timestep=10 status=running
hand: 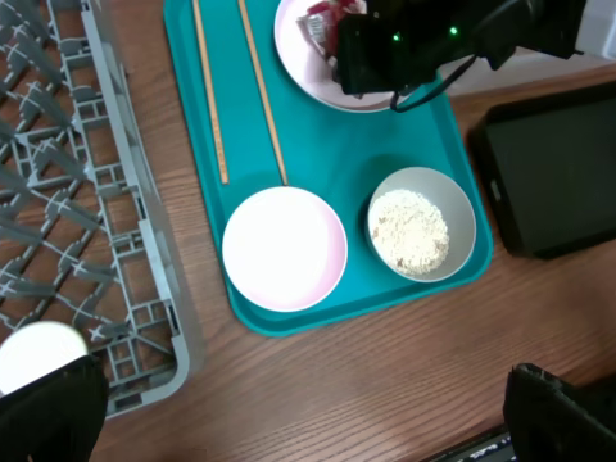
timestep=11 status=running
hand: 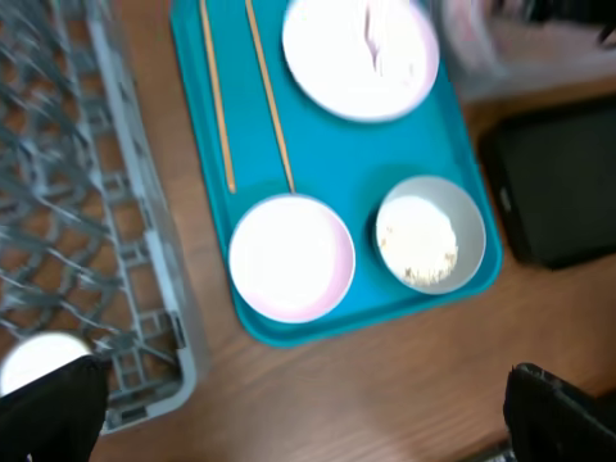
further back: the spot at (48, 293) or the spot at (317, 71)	spot at (317, 71)
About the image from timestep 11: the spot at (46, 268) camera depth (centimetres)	39.3
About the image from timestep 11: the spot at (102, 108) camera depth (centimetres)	42.1
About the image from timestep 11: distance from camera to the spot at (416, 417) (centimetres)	43.9
